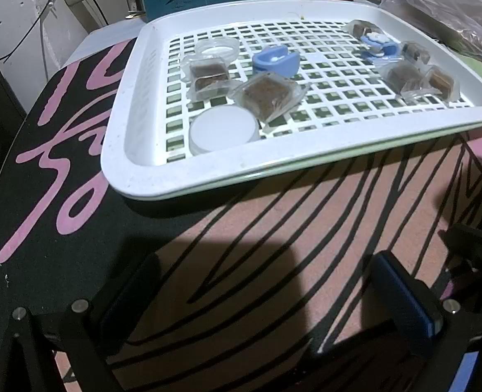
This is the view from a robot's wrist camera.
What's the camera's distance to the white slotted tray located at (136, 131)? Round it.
Its depth is about 0.13m.
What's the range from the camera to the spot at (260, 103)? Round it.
Estimated at 0.13m.
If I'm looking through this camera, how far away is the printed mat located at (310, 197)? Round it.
Around 0.13m.
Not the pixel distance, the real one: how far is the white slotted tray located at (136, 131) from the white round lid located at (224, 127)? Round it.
Estimated: 0.05m.
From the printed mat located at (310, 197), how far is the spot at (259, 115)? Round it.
Estimated: 0.05m.
